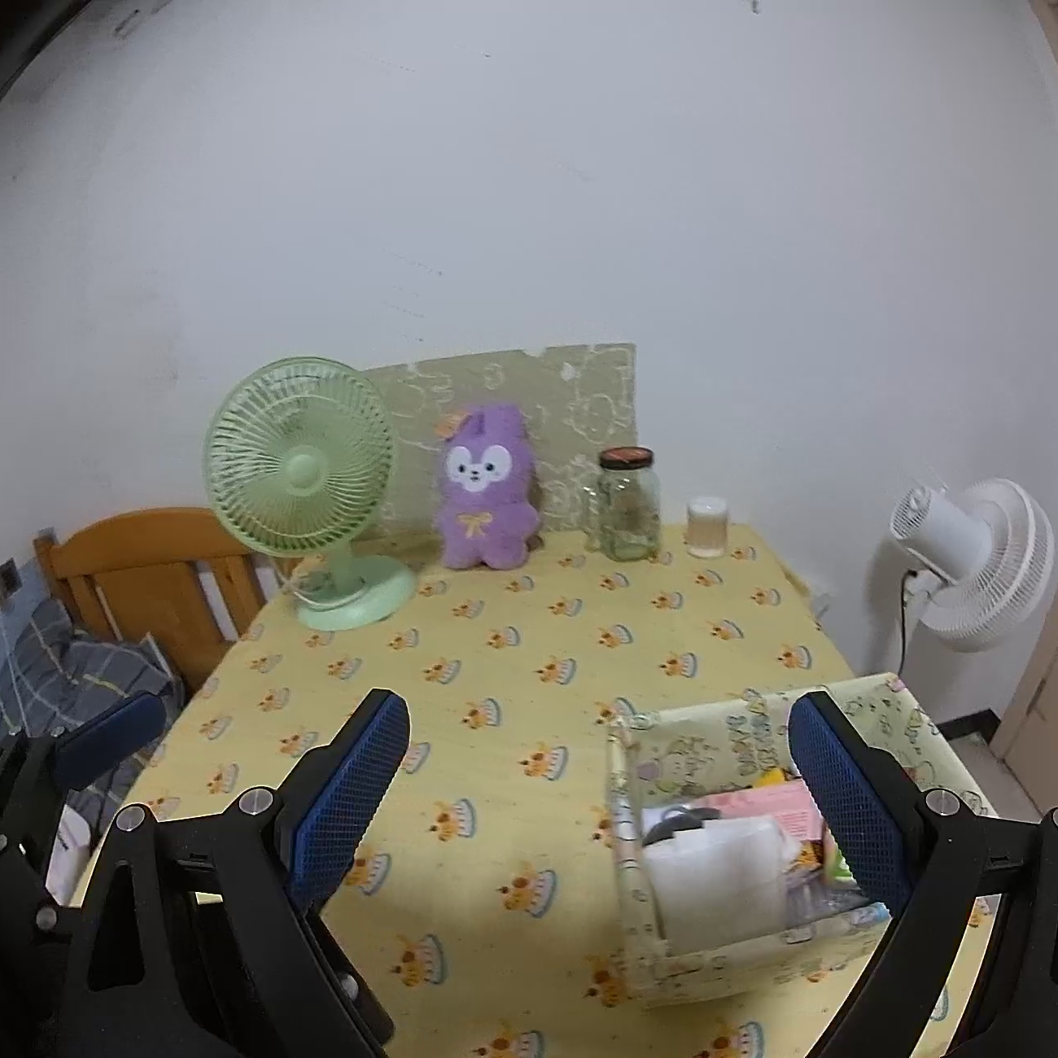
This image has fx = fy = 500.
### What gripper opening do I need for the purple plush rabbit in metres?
about 0.118m

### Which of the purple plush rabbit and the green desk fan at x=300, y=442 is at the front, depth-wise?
the green desk fan

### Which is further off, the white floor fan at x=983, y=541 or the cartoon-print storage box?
the white floor fan

